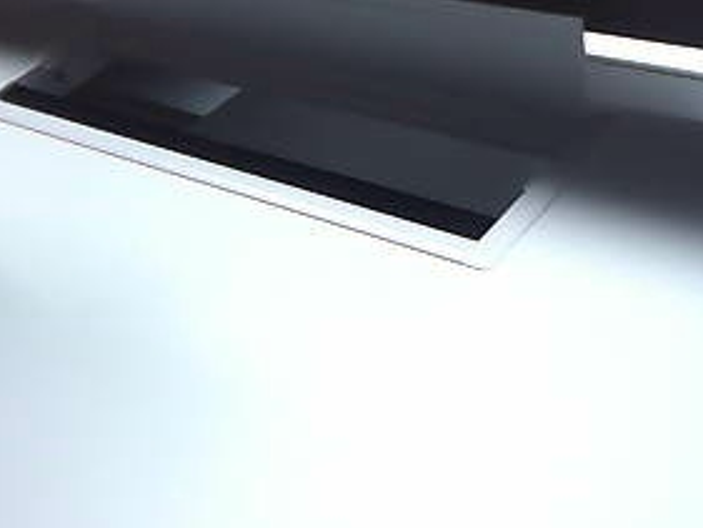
The photo places pixel 46,16 at a depth of 81 cm.
Pixel 636,28 is at a depth of 54 cm.
Pixel 311,414 is at a depth of 44 cm.
The actual distance between pixel 311,414 and pixel 636,28 is close to 25 cm.
